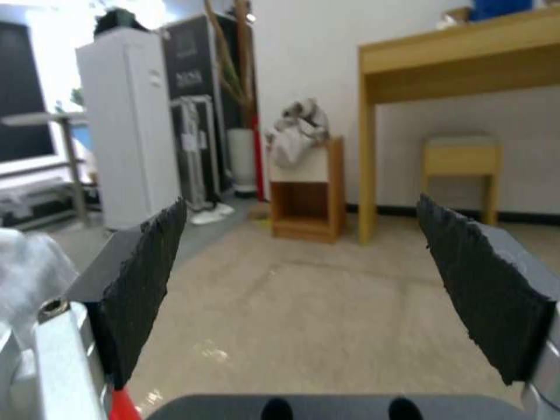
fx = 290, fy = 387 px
> Does the point at <276, 303> lie beyond 2m of the camera? Write 1 for yes and 0 for no.
0
> Does the point at <203, 83> lie beyond 1m of the camera? Write 1 for yes and 0 for no.
1
> Does the point at <458, 39> lie beyond 3m of the camera? Write 1 for yes and 0 for no.
0
> Does the point at <460, 70> lie beyond 3m of the camera? Write 1 for yes and 0 for no.
0
> Does the point at <156, 98> lie beyond 0.8m of the camera? Write 1 for yes and 0 for no.
1
